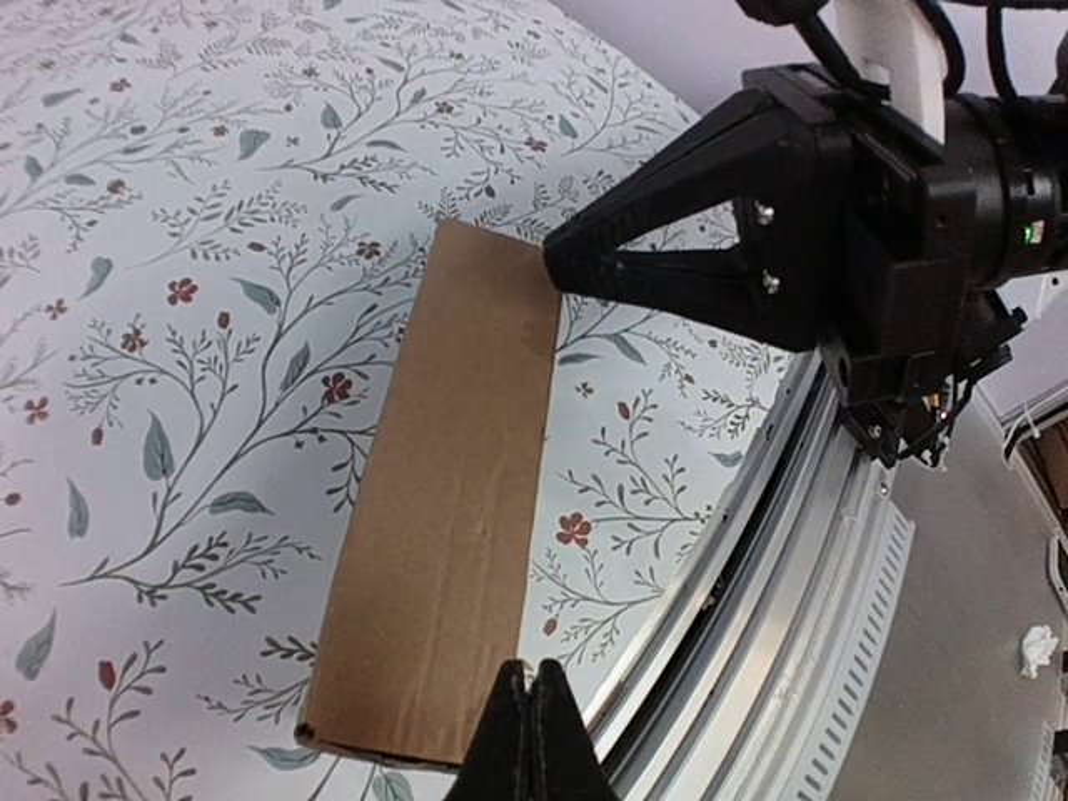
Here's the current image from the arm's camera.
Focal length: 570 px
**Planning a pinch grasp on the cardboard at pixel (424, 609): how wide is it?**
49 mm

